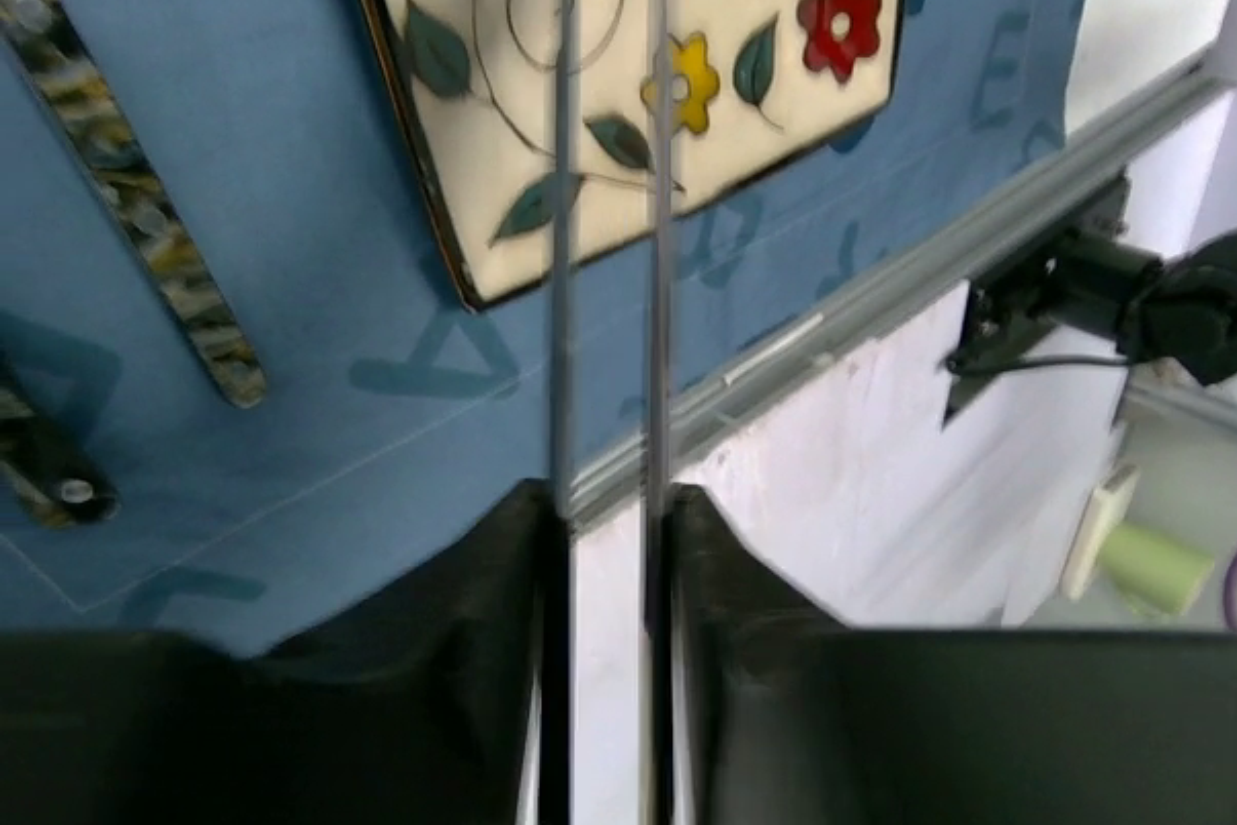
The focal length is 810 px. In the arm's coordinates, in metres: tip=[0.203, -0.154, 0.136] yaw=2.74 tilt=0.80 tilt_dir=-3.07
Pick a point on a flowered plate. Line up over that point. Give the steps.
Flowered plate: at (782, 48)
Going straight down, the gripper lands at: (328, 296)
Error right in the image ~ 0.177 m
Error up in the image ~ 0.050 m
Image right, in the arm's axes = (cos(yaw), sin(yaw)) = (cos(2.74), sin(2.74)) = (-0.920, 0.391)
Image up, in the arm's axes = (-sin(yaw), cos(yaw)) = (-0.391, -0.920)
Move = error right * image right + error up * image up = 0.177 * (-0.920, 0.391) + 0.050 * (-0.391, -0.920) = (-0.182, 0.023) m
Target = tip + move = (0.203, -0.154) + (-0.182, 0.023) = (0.021, -0.131) m
Distance to move = sqrt((-0.182)**2 + 0.023**2) = 0.183 m
Lined up before moving (within 0.02 m)? 0.183 >= 0.02, so no
